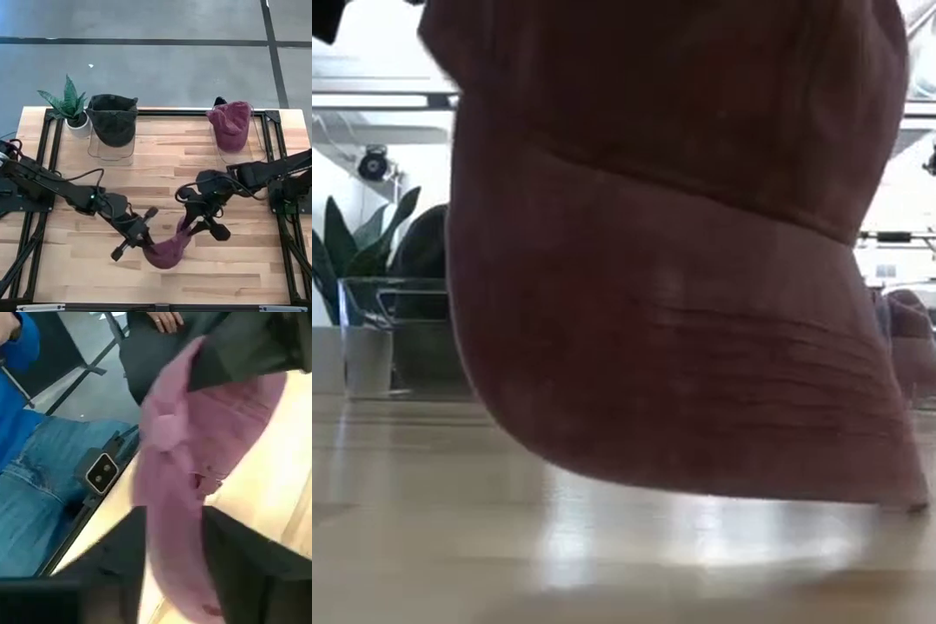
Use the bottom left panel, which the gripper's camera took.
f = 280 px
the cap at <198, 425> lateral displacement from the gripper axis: right 20mm
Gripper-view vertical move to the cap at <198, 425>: up
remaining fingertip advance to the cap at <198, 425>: 83mm
